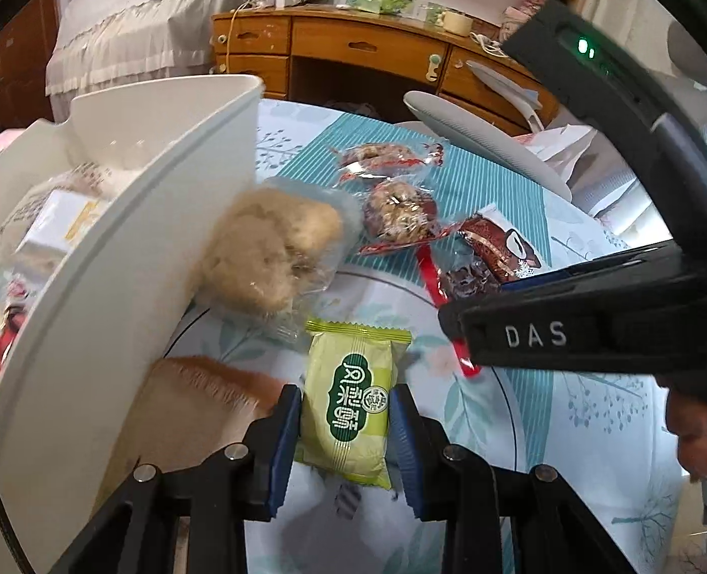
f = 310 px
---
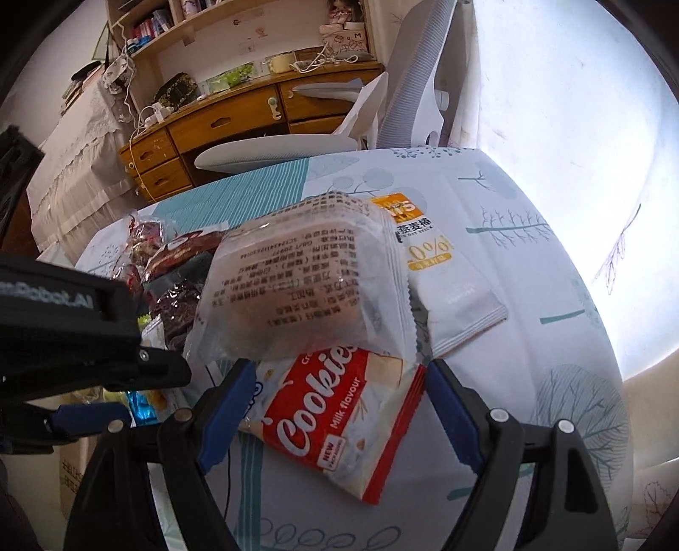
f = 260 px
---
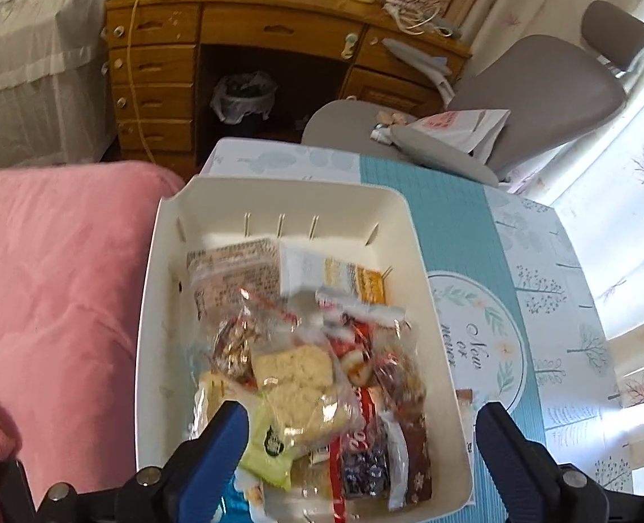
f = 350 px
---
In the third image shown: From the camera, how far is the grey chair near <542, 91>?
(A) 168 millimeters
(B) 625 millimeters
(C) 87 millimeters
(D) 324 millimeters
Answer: (B)
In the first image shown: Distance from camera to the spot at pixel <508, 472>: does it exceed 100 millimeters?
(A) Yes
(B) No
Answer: (B)
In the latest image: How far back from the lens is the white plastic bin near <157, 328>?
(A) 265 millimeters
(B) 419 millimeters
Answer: (A)
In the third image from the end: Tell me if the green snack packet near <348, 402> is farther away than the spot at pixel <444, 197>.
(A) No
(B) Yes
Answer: (A)
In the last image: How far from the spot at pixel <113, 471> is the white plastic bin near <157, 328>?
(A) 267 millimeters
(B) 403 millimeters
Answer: (A)
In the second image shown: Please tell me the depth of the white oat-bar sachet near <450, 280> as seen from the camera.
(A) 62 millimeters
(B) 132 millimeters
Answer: (B)
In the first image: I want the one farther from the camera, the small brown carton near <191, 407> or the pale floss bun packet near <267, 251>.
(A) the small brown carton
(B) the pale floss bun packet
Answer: (B)
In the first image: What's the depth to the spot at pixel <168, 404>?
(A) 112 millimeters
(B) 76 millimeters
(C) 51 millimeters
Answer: (A)
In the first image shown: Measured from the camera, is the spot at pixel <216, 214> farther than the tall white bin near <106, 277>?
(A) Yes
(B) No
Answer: (A)
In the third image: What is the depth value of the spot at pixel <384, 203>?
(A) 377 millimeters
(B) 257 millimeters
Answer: (A)
